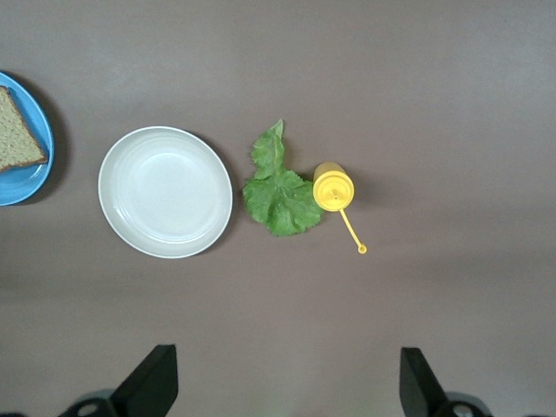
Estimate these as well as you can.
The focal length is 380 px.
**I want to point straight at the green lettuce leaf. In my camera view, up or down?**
up

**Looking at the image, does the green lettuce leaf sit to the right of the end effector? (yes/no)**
no

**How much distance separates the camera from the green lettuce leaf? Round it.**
57 cm

